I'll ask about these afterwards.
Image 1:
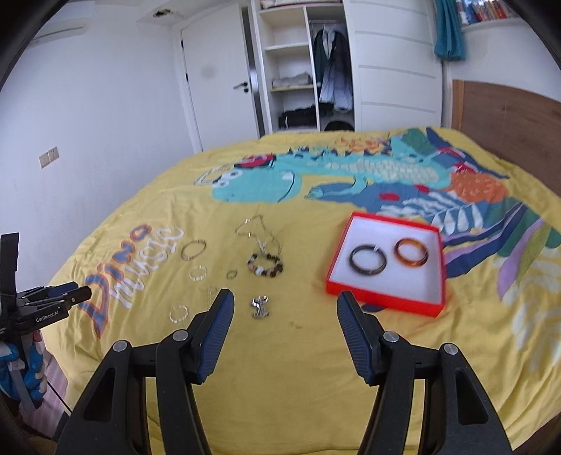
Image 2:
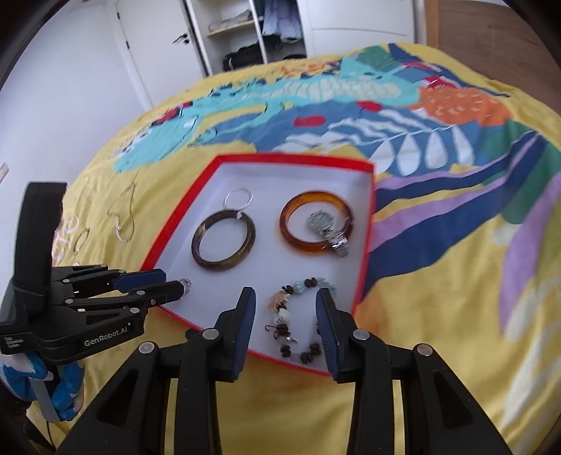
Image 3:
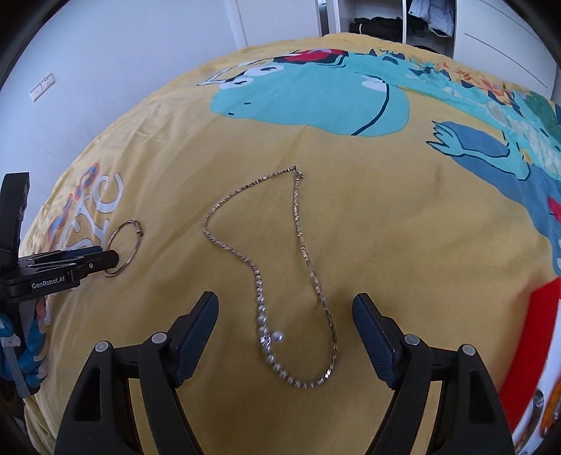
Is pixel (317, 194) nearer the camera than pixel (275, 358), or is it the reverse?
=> Pixel (275, 358)
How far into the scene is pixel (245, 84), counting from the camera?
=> ~0.321 m
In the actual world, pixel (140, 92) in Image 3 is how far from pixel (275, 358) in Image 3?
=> ~1.706 m
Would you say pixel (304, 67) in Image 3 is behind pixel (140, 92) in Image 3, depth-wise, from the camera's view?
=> No
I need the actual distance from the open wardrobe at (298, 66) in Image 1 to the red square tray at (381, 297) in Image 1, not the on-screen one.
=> ~2.132 m
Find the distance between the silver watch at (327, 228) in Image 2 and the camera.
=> ~0.210 m
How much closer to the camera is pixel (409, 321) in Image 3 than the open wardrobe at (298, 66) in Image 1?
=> 1.460 m
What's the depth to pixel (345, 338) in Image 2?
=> ~0.076 m
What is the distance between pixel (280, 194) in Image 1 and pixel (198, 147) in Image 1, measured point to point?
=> ~2.208 m
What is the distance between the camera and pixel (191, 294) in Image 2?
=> ~0.201 m
